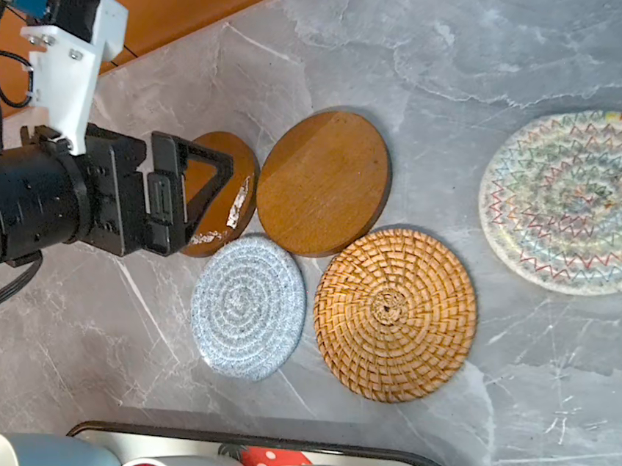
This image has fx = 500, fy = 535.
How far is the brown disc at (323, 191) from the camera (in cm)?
36.9
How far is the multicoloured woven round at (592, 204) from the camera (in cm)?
27.9
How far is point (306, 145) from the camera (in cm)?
39.4
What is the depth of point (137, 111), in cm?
54.5
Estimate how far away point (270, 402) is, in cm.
36.1
